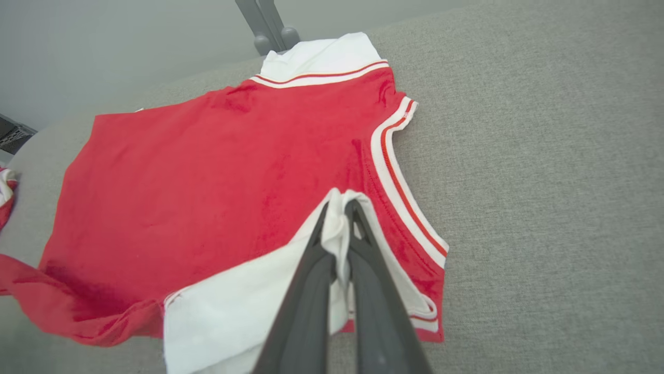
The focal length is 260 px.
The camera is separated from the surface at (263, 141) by 25.6 cm.
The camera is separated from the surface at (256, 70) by 32.9 cm.
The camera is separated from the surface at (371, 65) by 26.2 cm.
